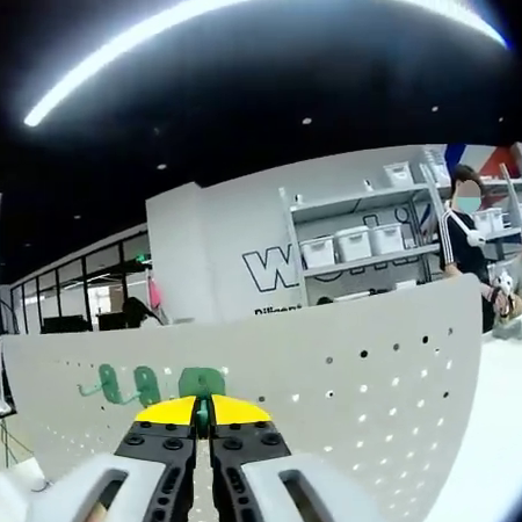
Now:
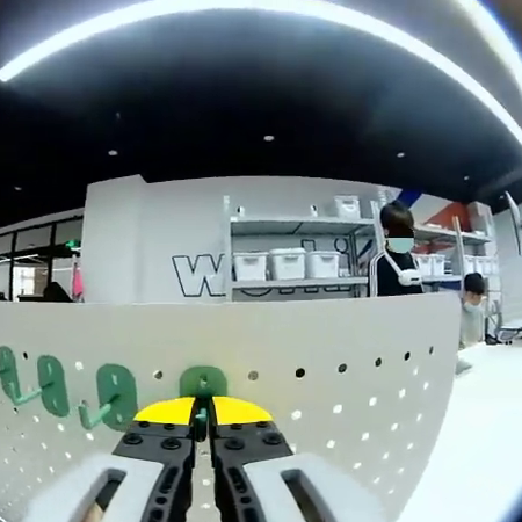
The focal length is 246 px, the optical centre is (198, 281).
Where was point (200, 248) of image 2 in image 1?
[268, 242]
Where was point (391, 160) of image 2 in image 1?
[429, 116]
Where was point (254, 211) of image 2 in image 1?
[311, 197]
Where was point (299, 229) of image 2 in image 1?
[358, 206]
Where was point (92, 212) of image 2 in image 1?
[155, 226]
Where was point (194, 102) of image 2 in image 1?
[225, 102]
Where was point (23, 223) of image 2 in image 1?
[90, 247]
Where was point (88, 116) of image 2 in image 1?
[128, 138]
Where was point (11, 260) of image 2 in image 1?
[83, 283]
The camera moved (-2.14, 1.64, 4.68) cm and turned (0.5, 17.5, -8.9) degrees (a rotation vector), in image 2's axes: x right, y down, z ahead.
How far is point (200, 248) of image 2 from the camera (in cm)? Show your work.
Match in image 1: (268, 242)
Lens distortion: small
With the camera's turn undone = (268, 242) rotated by (-0.5, -17.5, 8.9) degrees = (196, 251)
Disparity in x = 196 - 200 = -4 px, too small to triangulate
Depth ~ 268.3 cm
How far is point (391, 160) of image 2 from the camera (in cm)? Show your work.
Match in image 1: (429, 116)
Lens distortion: too large to triangulate
Depth ~ 202.8 cm
